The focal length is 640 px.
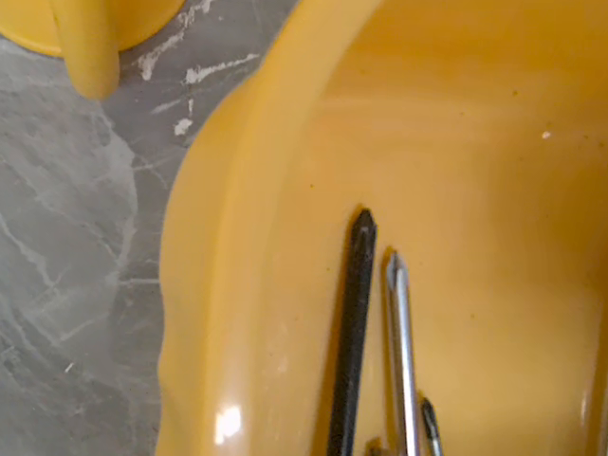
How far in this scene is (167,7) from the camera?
0.229 metres

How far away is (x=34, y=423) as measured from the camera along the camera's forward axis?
18.2 centimetres

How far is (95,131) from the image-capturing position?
0.217 metres

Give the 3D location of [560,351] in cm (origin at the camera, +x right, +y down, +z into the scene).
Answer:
(6.6, 3.2, 18.3)

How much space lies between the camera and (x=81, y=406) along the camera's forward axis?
0.613 feet

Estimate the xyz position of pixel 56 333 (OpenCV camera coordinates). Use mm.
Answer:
(-80, 32, 192)

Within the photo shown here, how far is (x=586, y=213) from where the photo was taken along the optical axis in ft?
0.608

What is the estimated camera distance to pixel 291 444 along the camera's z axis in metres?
0.152

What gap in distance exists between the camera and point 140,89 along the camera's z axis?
22.6 cm

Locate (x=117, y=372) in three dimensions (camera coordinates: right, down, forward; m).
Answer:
(-0.060, 0.043, 0.193)

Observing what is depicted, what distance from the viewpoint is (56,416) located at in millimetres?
184

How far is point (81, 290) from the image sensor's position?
0.198m
